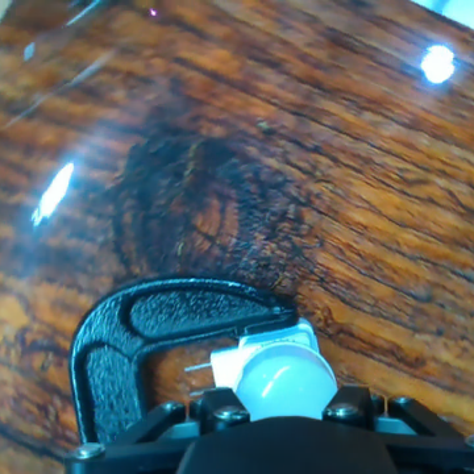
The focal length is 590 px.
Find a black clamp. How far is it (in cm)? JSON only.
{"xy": [124, 354], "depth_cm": 35.3}
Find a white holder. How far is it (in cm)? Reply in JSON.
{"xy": [266, 348], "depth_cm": 28.7}
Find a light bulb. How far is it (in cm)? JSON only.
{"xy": [285, 377], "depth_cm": 27.2}
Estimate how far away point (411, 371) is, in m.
0.373
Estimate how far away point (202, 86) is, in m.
0.364
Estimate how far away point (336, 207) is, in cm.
37.0
